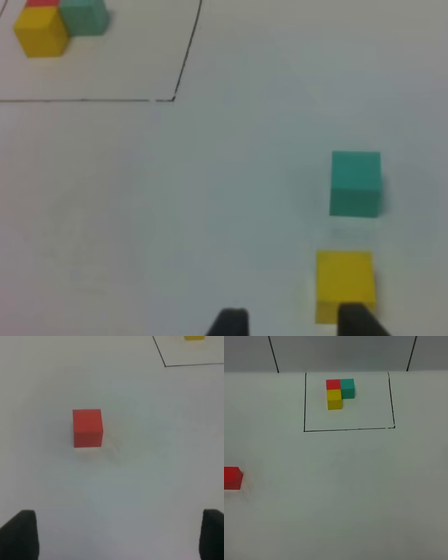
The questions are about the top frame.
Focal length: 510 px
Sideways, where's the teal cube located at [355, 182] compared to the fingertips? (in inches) Right by 2.9 in.
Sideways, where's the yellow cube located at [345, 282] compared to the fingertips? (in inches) Right by 2.2 in.
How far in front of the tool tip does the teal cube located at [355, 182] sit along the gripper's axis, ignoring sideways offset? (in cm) ~28.3 cm.
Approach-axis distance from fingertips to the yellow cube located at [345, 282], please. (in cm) ~21.0 cm.
